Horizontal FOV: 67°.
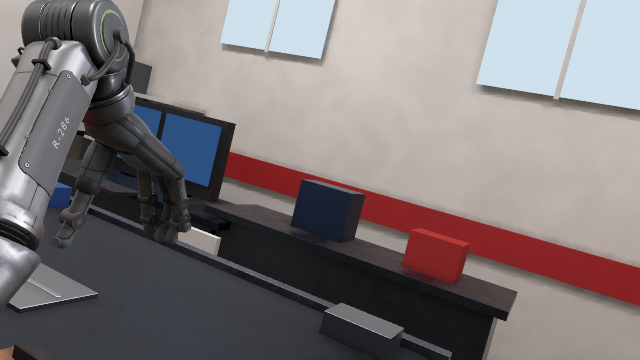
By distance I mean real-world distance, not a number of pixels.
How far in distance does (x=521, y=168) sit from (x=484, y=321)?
130.9cm

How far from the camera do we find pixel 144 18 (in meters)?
4.447

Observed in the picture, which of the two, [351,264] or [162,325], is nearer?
[162,325]

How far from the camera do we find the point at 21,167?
0.367 m

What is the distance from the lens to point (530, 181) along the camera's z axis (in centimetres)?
295.0

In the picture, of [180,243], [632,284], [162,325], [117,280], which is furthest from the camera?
[632,284]

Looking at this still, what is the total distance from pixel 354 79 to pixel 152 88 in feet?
6.459

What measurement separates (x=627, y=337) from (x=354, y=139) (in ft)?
6.671

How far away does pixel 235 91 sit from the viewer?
12.978ft

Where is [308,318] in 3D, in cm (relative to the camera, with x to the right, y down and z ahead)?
(-3.1, 37.1, 129.4)

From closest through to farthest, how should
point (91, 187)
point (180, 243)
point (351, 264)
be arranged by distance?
point (91, 187) → point (180, 243) → point (351, 264)

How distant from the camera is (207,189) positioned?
2.943 metres

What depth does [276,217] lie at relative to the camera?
108.10 inches

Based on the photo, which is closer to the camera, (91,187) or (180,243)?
(91,187)

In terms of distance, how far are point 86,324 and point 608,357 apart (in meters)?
2.836

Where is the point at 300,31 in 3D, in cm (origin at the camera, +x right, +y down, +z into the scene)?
(-14.7, -112.3, 364.9)

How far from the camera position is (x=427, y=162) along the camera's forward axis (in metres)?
3.233

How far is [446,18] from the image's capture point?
3222 millimetres

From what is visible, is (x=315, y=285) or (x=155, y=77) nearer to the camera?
(x=315, y=285)

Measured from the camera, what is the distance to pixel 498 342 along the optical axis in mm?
2988

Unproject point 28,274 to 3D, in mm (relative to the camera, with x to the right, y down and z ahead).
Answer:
(-217, 70, 359)

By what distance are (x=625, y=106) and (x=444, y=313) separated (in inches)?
65.45

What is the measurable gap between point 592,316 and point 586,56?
150.1cm
